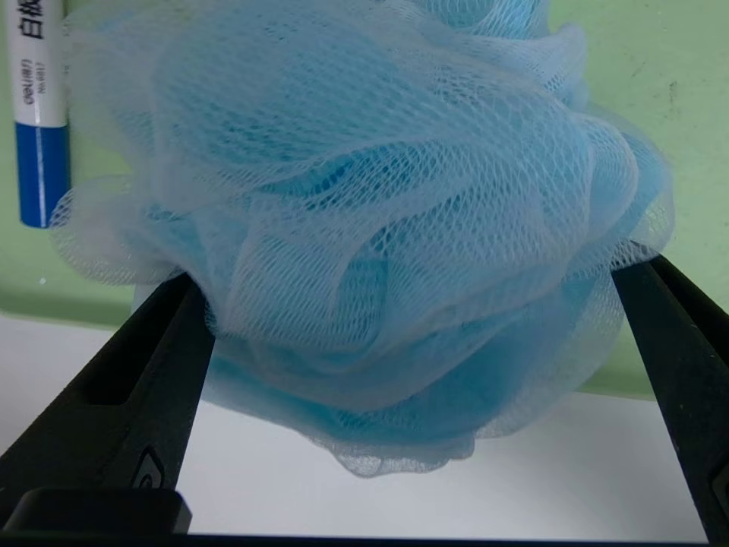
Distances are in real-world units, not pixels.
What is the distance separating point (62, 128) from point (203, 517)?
0.651ft

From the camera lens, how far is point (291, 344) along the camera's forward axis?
0.092 m

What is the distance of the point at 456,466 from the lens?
229mm

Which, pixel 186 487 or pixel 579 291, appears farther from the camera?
pixel 186 487

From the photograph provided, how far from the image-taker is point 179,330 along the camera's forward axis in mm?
88

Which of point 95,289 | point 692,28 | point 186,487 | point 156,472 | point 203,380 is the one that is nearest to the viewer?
point 156,472

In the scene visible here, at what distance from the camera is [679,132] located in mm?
164

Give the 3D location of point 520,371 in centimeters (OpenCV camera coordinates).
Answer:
(3.4, 2.2, 10.7)

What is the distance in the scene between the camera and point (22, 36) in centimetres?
15.9

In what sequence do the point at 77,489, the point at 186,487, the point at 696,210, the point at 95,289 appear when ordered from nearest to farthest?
the point at 77,489, the point at 696,210, the point at 95,289, the point at 186,487

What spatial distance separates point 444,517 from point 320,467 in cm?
6.7

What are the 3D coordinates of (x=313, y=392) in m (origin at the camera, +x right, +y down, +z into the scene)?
(-0.010, 0.025, 0.102)

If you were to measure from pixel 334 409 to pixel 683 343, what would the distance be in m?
0.068

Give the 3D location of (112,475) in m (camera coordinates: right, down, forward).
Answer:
(-0.033, 0.026, 0.065)

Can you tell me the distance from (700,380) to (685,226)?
11.9cm

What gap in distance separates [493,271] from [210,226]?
5.0 centimetres

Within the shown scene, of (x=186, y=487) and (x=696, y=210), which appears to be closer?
(x=696, y=210)

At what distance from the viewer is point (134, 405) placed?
7.3cm

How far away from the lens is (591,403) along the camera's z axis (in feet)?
0.685

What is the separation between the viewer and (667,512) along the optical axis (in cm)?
22.7

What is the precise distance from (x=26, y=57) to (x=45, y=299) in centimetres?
10.0

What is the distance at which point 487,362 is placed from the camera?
10.5 centimetres
